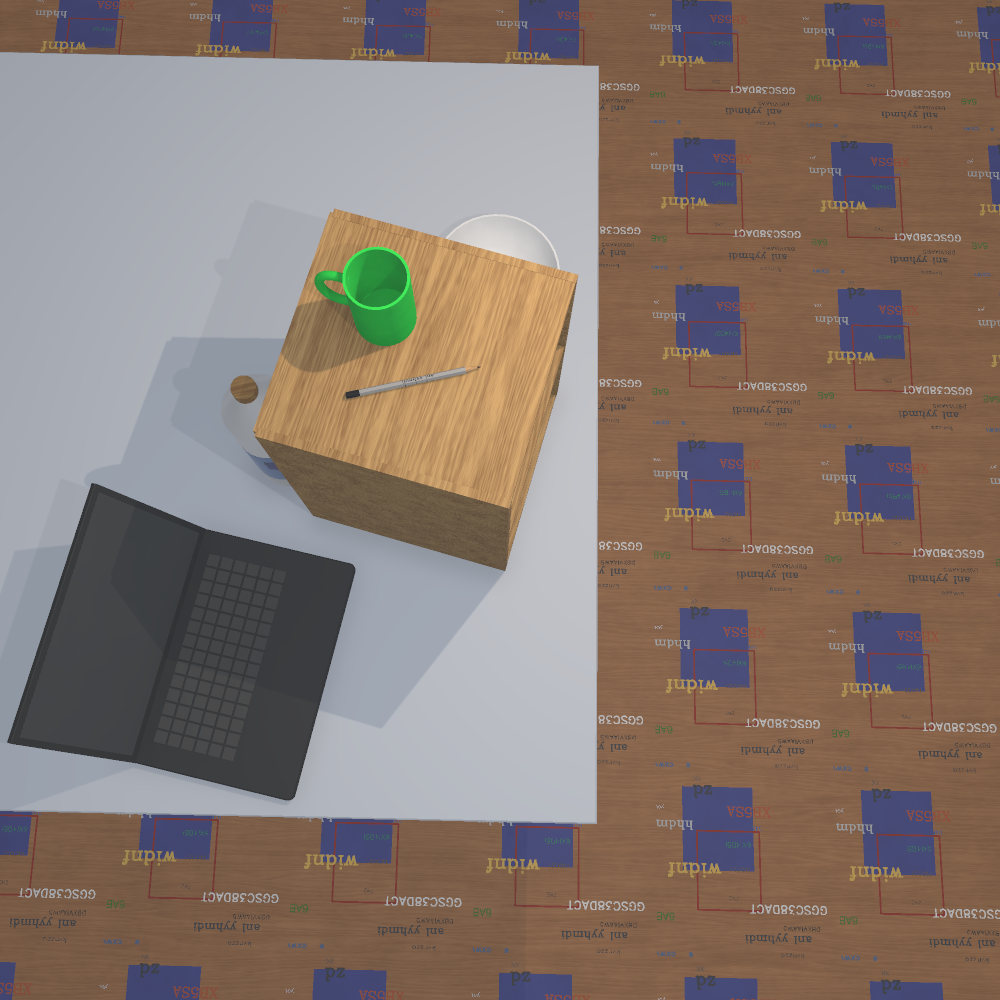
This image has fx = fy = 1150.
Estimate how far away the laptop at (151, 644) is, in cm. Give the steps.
True span: about 36.9 cm
Endpoints: (49, 612), (321, 697)
Span in pixels = sqrt((321 - 49)^2 + (697 - 612)^2) = 285 px
Distance from the camera = focal length * true span / span in pixels = 1150 * 36.9 / 285 = 148.9 cm
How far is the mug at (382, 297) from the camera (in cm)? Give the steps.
True span: about 10.0 cm
Endpoints: (348, 261), (412, 328)
Span in pixels = sqrt((412 - 348)^2 + (328 - 261)^2) = 93 px
Distance from the camera = focal length * true span / span in pixels = 1150 * 10.0 / 93 = 123.7 cm
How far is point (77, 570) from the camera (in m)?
1.427
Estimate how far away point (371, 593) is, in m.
1.599
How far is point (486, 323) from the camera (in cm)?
125.2
